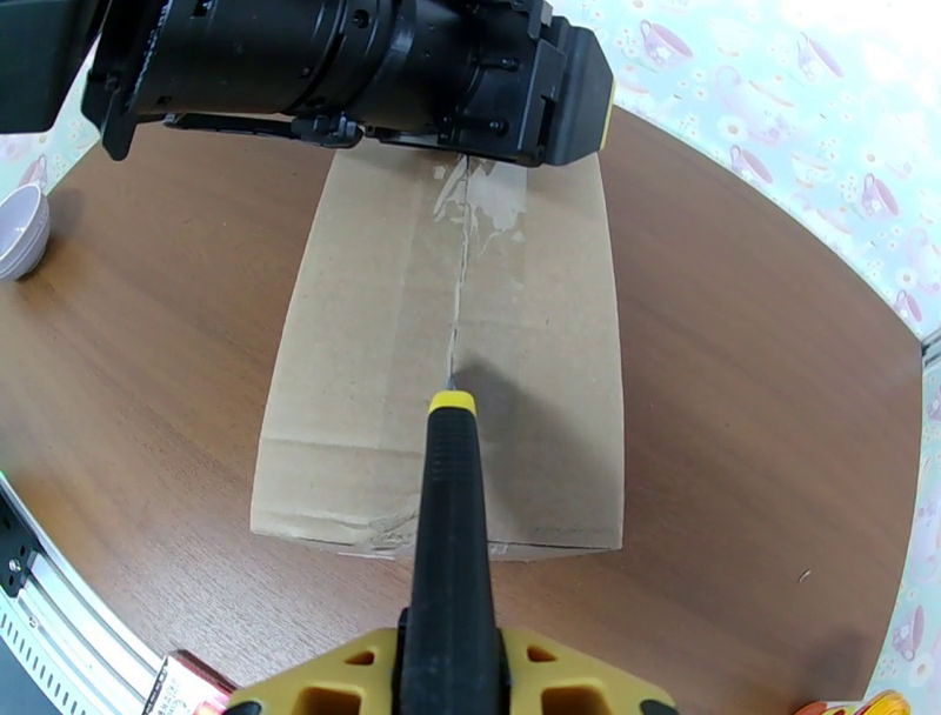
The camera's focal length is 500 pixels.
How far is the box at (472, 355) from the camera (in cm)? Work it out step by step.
Physical size ≈ 12.7 cm
Endpoints: (281, 343), (619, 365)
Apparent size = sqrt((619 - 281)^2 + (365 - 343)^2) = 339 px
Depth = focal length * physical size / apparent size = 500 * 12.7 / 339 = 18.7 cm
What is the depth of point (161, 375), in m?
0.337
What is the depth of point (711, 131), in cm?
47.7
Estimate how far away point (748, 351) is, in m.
0.384
